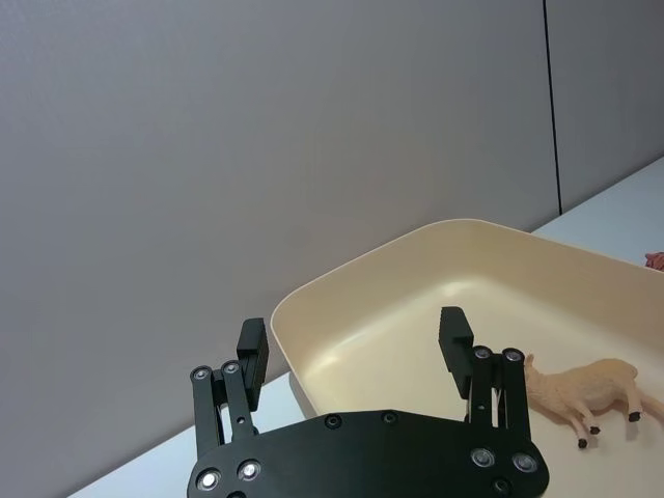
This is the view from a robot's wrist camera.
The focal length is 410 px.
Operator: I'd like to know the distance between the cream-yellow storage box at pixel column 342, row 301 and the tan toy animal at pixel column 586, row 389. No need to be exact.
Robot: Around 0.22 m.
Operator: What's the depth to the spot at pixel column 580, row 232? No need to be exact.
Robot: Its depth is about 0.50 m.
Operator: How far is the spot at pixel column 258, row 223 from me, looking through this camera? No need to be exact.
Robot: Estimated at 0.37 m.
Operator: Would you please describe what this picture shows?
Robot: A black two-fingered gripper is held over a cream-coloured plastic bin with a tan toy animal lying inside, on a white surface beside a grey wall or panel.
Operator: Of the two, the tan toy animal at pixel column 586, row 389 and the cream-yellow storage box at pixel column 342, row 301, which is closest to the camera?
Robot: the tan toy animal
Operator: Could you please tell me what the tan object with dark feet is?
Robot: A toy animal
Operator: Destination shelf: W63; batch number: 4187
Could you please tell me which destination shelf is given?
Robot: W63
